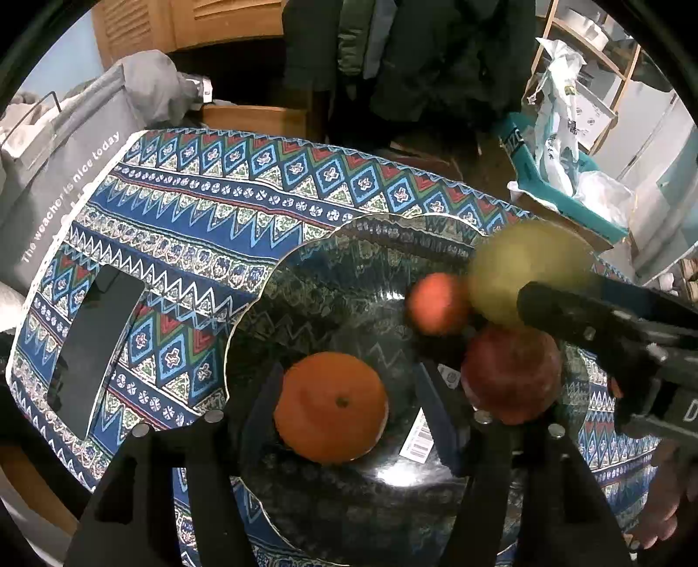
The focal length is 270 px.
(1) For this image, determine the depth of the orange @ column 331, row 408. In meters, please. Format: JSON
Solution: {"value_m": 0.118}
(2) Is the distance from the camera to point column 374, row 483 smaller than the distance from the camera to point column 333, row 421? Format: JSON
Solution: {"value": false}
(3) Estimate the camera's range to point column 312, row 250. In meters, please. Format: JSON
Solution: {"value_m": 0.183}
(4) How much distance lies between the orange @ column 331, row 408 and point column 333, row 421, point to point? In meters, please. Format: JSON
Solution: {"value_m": 0.007}
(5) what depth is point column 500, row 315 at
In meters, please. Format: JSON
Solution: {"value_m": 0.115}
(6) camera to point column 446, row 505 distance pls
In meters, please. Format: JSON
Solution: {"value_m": 0.139}
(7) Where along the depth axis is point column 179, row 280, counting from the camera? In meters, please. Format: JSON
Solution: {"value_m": 0.198}
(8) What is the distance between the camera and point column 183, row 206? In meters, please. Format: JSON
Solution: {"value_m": 0.221}
